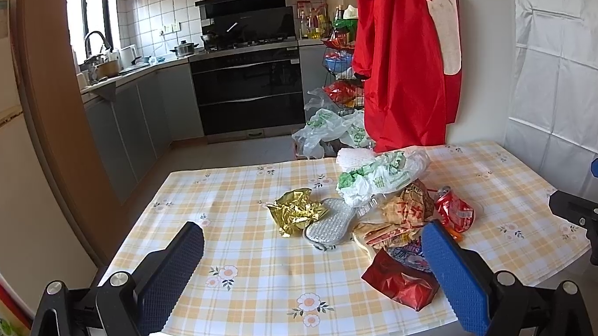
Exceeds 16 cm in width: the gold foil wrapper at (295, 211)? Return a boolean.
false

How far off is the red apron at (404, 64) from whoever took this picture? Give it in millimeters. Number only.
742

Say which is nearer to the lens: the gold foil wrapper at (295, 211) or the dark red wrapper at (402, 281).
dark red wrapper

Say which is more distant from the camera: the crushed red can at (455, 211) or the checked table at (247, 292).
crushed red can

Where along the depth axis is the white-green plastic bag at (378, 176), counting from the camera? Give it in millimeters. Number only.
513

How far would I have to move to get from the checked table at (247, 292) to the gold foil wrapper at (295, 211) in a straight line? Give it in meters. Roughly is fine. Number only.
0.23

